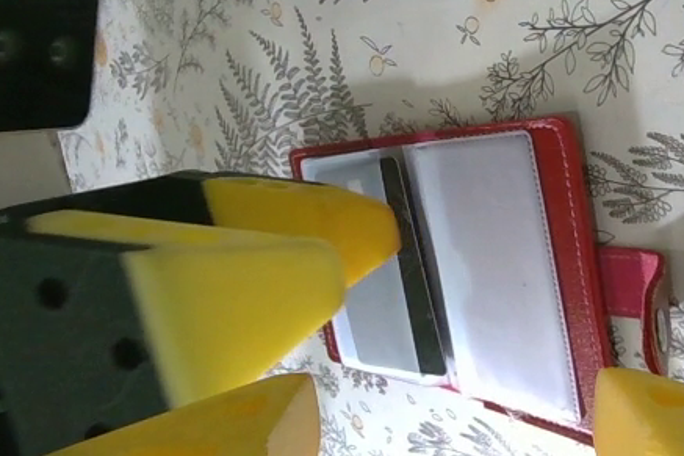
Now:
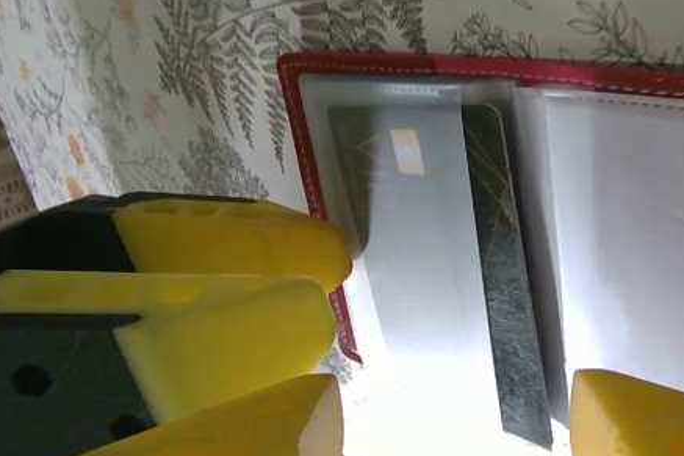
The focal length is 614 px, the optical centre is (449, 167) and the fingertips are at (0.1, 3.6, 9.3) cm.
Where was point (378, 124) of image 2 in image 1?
[340, 179]
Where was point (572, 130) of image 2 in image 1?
[428, 163]
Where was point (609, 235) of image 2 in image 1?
[454, 220]
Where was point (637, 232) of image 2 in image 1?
[464, 215]
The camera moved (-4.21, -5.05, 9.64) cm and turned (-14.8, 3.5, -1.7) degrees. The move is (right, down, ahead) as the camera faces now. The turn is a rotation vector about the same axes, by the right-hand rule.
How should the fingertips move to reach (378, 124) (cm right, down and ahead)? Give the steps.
Match in image 1: (340, 179)
Lens distortion: small
Corrected for the turn = (340, 179) rotated by (14.8, -3.5, 1.7) degrees = (299, 13)
Disparity in y = 13 - 124 = -111 px
Pixels from centre = 13 - 167 = -154 px
Depth = (focal length · move down - pixels from centre · move ahead) / disparity = (614 · (-5.05) - (-154) · 9.64) / (-111) = (-3100.7 - (-1484.56)) / (-111) = -1616.14 / (-111) = 14.6 cm
Right of the camera = (x - centre x) · depth / focal length = (378 - 449) · 14.6 / 614 = -1.7 cm
Down from the camera = (y - centre y) · depth / focal length = (124 - 167) · 14.6 / 614 = -1.0 cm
Offset = (right, down, depth) - fingertips = (-1.7, -1.0, 14.6) - (0.1, 3.6, 9.3) = (-1.8, -4.6, 5.3) cm
Is that point where the fingertips would close? no
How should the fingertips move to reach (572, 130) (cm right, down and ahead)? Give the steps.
Match in image 1: (428, 163)
Lens distortion: small
Corrected for the turn = (428, 163) rotated by (14.8, -3.5, 1.7) degrees = (391, -1)
Disparity in x = 391 - 572 = -181 px
Pixels from centre = 391 - 449 = -58 px
Depth = (focal length · move right - pixels from centre · move ahead) / disparity = (614 · (-4.21) - (-58) · 9.64) / (-181) = (-2584.94 - (-559.12)) / (-181) = -2025.82 / (-181) = 11.2 cm
Right of the camera = (x - centre x) · depth / focal length = (572 - 449) · 11.2 / 614 = 2.2 cm
Down from the camera = (y - centre y) · depth / focal length = (130 - 167) · 11.2 / 614 = -0.7 cm
Offset = (right, down, depth) - fingertips = (2.2, -0.7, 11.2) - (0.1, 3.6, 9.3) = (2.1, -4.3, 1.9) cm
Is that point where the fingertips would close? no
